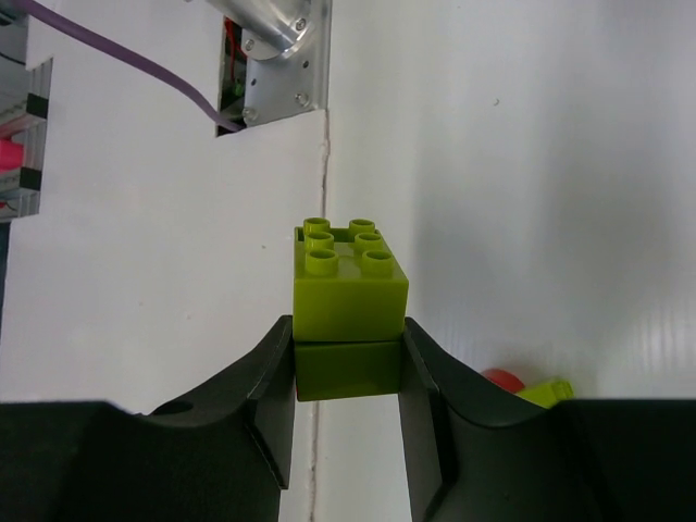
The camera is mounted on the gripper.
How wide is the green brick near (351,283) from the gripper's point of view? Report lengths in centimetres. 3.1 centimetres
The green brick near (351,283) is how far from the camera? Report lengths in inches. 4.6 inches
